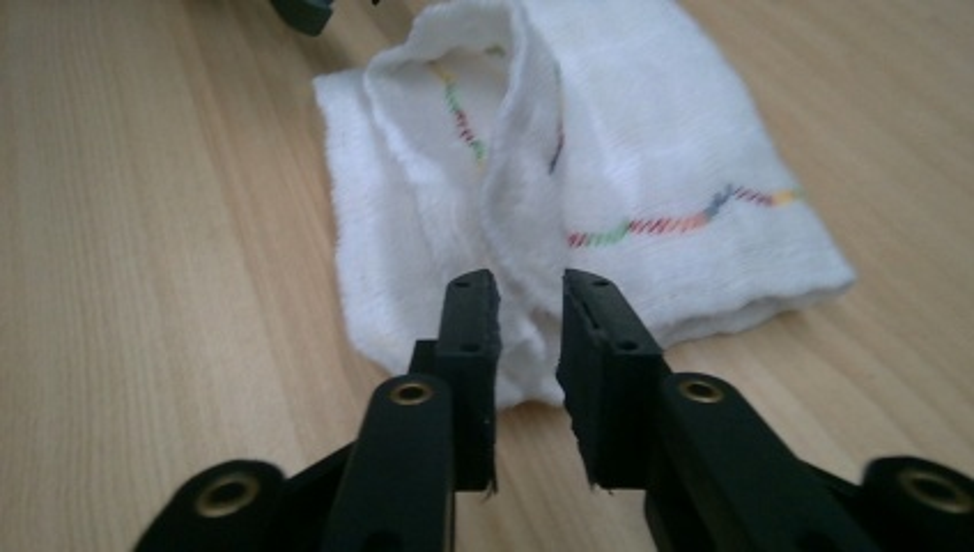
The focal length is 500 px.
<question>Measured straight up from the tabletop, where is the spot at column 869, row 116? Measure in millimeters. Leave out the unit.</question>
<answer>0</answer>
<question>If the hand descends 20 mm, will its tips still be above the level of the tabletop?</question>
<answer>yes</answer>
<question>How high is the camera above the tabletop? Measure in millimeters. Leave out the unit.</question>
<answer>139</answer>
